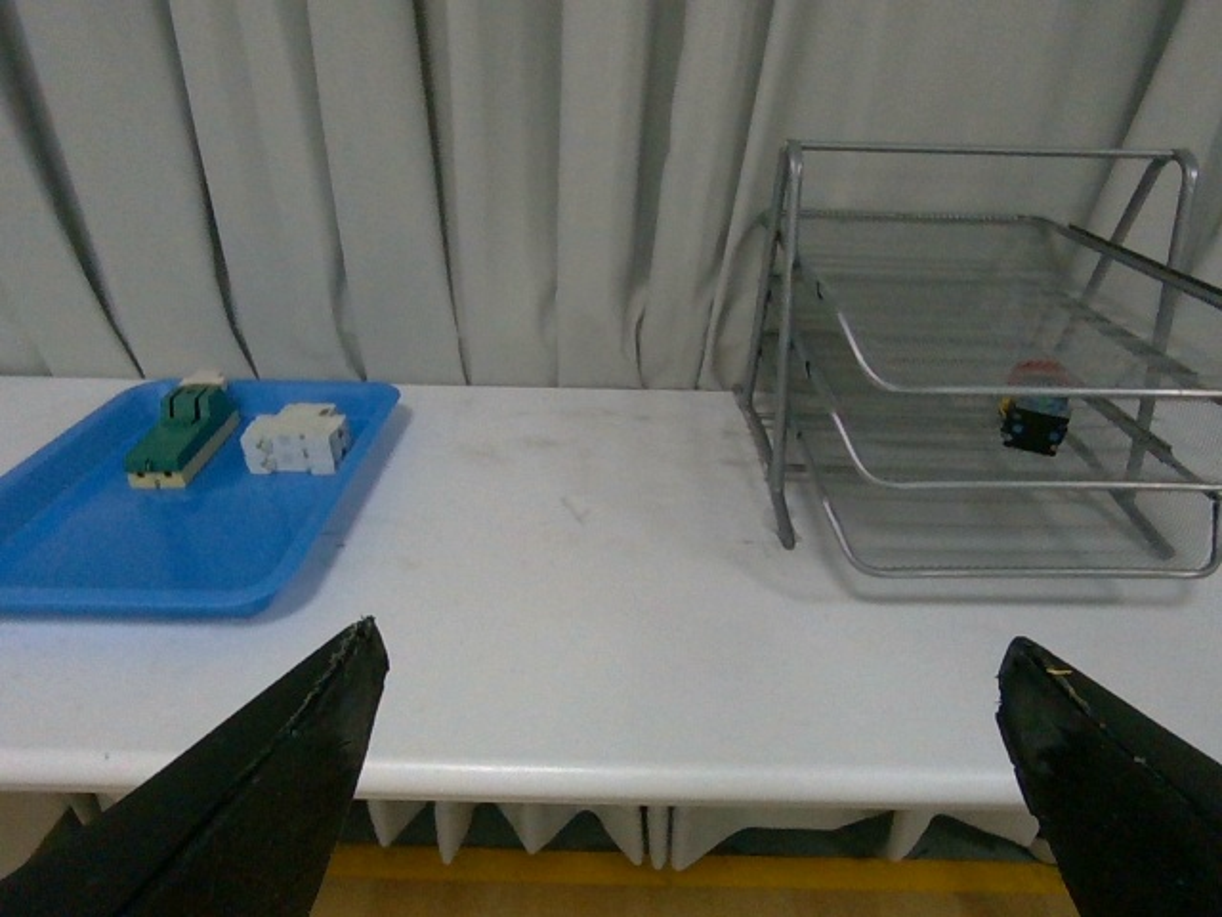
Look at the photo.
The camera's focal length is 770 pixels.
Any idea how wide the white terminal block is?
~8.3cm

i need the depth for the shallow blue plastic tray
~54.7cm

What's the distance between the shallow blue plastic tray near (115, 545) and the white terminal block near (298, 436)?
~15.0cm

